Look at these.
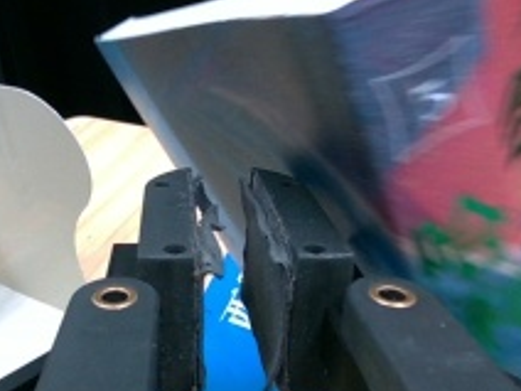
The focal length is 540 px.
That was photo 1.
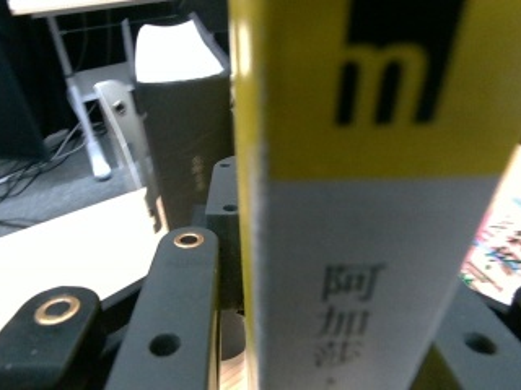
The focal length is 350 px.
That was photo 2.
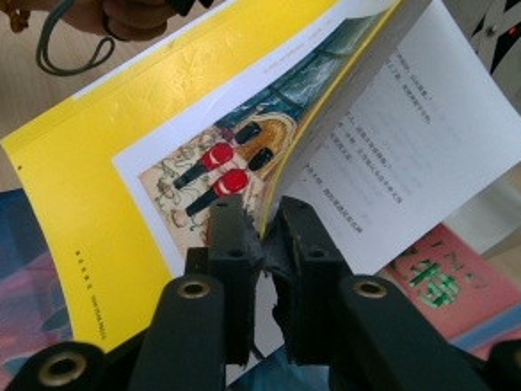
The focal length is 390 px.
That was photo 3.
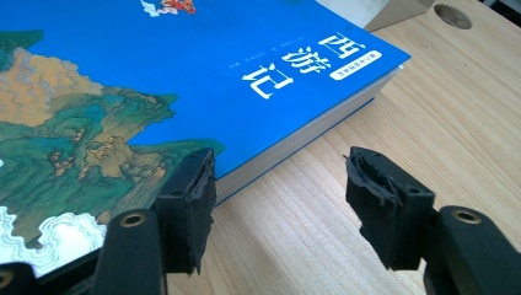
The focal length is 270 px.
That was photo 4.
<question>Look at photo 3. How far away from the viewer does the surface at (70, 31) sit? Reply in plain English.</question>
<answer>Its depth is about 396 mm.</answer>
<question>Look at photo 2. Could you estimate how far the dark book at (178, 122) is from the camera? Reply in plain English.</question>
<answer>It's roughly 143 mm from the lens.</answer>
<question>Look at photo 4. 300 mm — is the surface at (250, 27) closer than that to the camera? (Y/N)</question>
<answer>Y.</answer>
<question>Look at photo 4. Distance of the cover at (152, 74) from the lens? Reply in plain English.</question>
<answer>141 mm from the camera.</answer>
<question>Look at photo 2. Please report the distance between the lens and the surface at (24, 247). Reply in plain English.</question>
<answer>The surface at (24, 247) sits about 365 mm away.</answer>
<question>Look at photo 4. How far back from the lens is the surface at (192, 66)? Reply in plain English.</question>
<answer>Somewhere near 149 mm.</answer>
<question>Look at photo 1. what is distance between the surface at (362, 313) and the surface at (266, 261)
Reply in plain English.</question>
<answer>roughly 25 mm</answer>
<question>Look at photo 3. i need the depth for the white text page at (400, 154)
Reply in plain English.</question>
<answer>174 mm or so.</answer>
